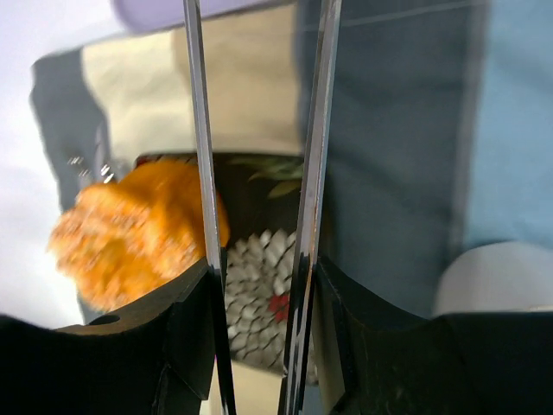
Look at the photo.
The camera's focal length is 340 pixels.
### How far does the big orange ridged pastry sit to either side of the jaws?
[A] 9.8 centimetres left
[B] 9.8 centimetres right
A

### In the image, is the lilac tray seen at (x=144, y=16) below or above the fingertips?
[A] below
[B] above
B

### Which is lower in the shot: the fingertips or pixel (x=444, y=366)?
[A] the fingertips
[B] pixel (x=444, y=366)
B

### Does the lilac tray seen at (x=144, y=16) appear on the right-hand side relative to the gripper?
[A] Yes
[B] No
B

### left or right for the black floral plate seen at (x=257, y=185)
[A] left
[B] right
A

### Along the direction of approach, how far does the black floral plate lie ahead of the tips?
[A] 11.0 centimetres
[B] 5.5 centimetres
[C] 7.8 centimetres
A

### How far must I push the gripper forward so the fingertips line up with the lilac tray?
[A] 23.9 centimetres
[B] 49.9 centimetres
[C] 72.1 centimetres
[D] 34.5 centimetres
A

